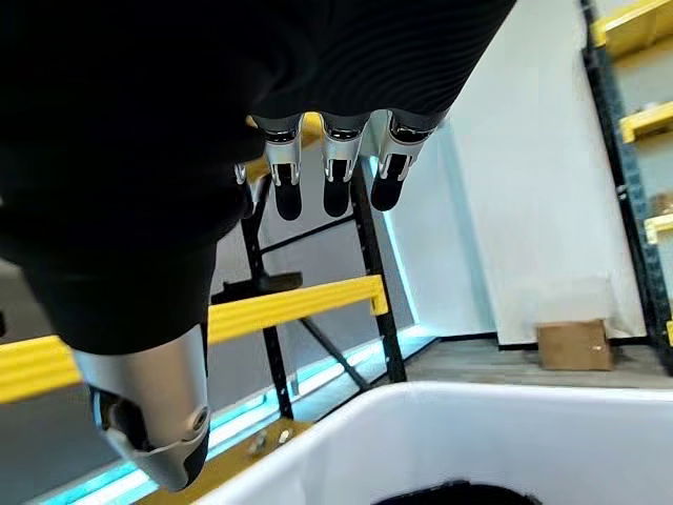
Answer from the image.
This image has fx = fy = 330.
> farther from camera: the surface at (355, 47) than the surface at (561, 487)? Write 1 for yes and 0 for no.
0
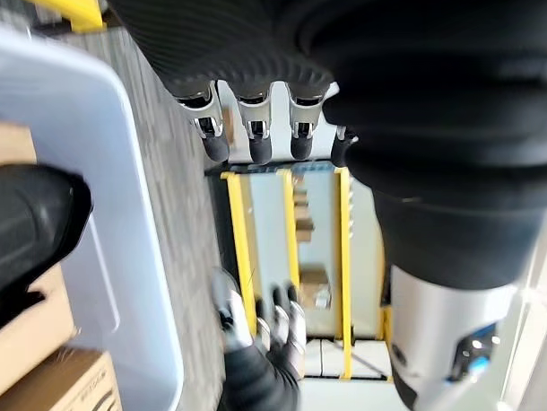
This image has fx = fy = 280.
> farther from camera: the surface at (42, 255) than the surface at (421, 228)? Write 1 for yes and 0 for no.
1
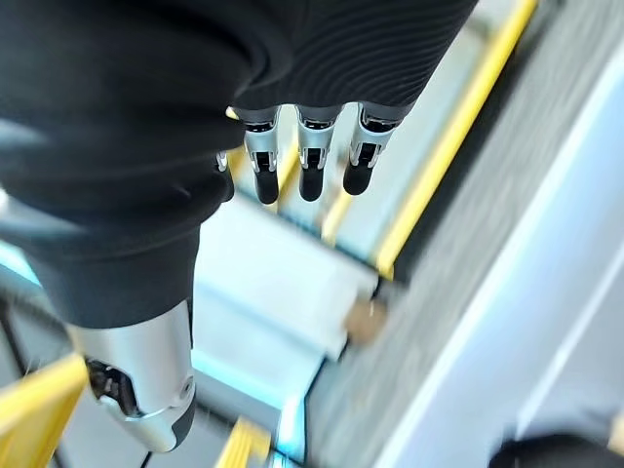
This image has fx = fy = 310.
> farther from camera: the surface at (179, 293) than the surface at (478, 425)? Write 1 for yes and 0 for no.
0
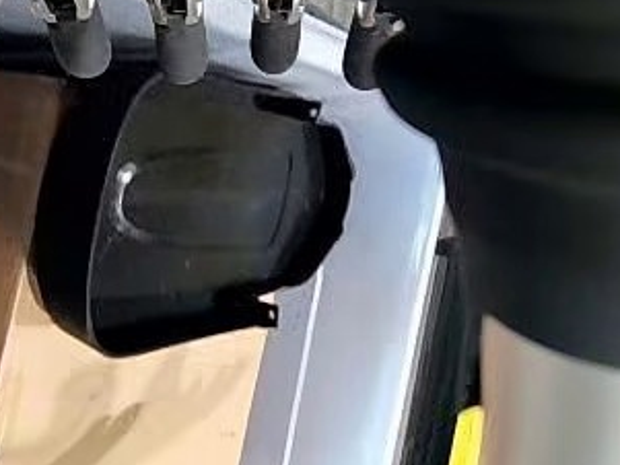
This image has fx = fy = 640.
> farther from camera: the surface at (157, 204) than the surface at (314, 463)? Write 1 for yes and 0 for no.
0
